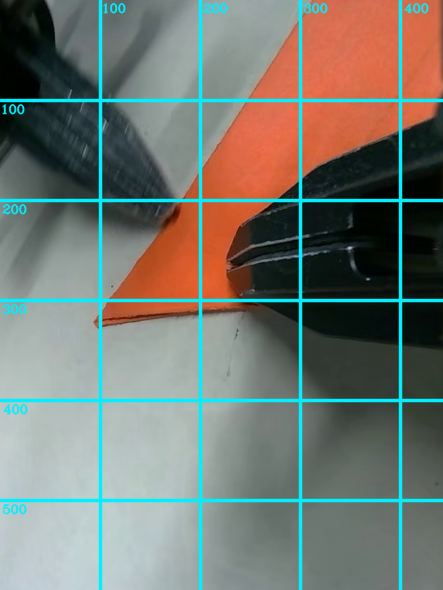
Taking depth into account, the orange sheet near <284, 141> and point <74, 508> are 12.1 centimetres apart.
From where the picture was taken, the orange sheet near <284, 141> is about 10.7 centimetres away.
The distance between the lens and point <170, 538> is 9.6 centimetres.
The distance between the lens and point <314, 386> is 9.0 centimetres.
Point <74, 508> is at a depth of 10.9 centimetres.
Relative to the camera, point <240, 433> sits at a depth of 9.5 centimetres.
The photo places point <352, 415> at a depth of 8.4 centimetres.
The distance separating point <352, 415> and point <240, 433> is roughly 2.8 centimetres.
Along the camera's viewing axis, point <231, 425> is 9.6 centimetres out.
